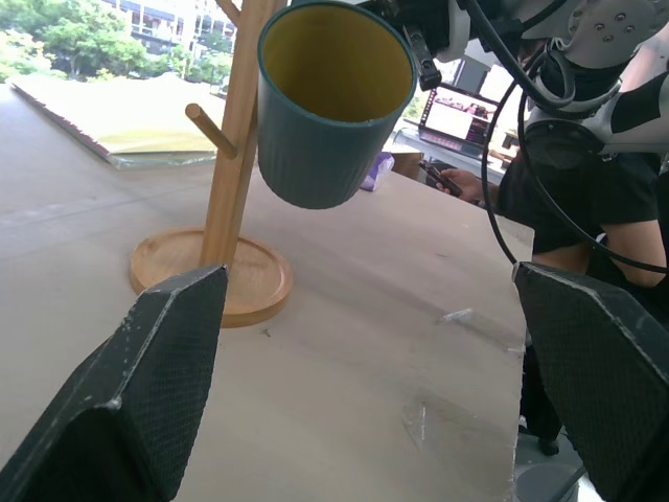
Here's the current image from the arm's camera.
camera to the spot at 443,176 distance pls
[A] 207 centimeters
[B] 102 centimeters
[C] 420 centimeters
[B] 102 centimeters

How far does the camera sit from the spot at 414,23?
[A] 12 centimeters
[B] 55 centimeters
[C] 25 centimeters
[C] 25 centimeters

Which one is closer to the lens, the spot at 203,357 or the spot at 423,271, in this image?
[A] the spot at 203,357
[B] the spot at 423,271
[A] the spot at 203,357

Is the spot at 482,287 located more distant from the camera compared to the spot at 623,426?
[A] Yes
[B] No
[A] Yes

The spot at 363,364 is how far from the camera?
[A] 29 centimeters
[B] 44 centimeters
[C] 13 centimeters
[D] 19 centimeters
[A] 29 centimeters

